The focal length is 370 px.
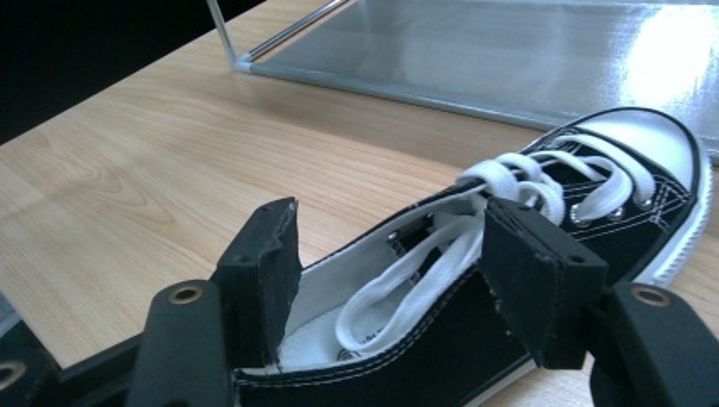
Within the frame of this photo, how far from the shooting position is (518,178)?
141 mm

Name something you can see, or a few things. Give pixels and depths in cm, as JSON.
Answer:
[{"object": "sneaker", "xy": [594, 195], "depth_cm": 14.5}]

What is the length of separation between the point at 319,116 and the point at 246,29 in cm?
28.1

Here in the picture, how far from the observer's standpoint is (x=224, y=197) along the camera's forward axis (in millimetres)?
278

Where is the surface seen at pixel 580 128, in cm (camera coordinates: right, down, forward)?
(11.9, -4.0, 19.7)

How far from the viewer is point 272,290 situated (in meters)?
0.075

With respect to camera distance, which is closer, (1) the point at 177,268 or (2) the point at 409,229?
(2) the point at 409,229

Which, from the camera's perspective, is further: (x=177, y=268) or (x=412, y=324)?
(x=177, y=268)

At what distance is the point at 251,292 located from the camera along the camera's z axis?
7.0cm

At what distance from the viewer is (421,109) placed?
314 millimetres

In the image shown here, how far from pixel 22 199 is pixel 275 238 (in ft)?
1.216

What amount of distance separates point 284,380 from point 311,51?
40.1 centimetres

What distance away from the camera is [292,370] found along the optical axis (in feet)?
0.337

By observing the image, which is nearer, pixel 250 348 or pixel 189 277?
pixel 250 348

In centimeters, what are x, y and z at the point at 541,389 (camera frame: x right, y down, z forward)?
(7.8, 7.9, 15.6)

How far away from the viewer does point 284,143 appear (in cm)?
31.4

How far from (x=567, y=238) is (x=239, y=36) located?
53.2 centimetres

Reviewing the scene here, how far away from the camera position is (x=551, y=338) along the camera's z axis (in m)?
0.071
